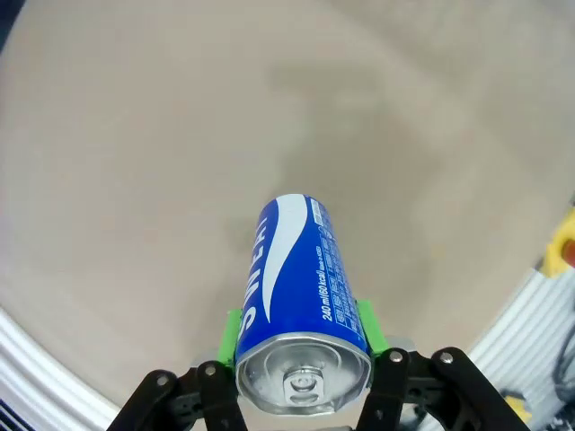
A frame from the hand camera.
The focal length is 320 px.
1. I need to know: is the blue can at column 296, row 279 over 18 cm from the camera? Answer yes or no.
no
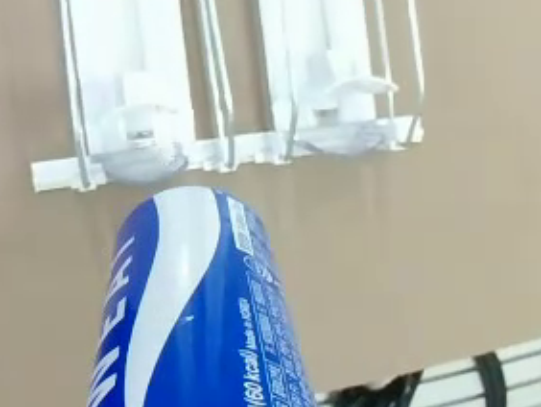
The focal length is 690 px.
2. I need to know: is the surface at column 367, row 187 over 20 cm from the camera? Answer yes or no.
yes
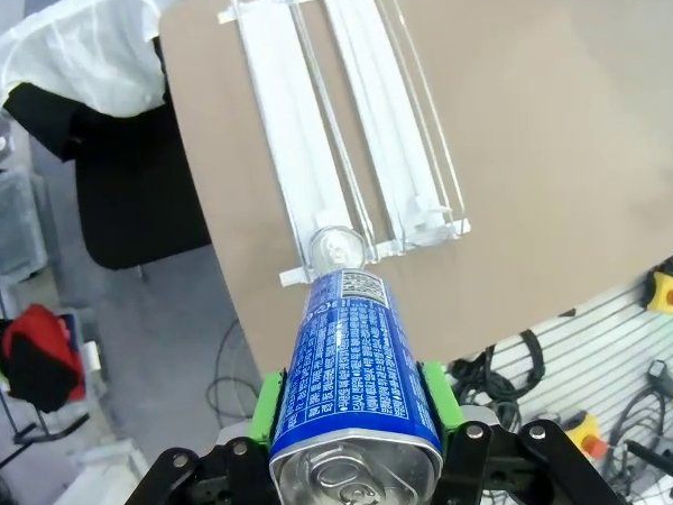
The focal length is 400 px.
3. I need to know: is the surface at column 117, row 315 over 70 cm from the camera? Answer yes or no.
yes
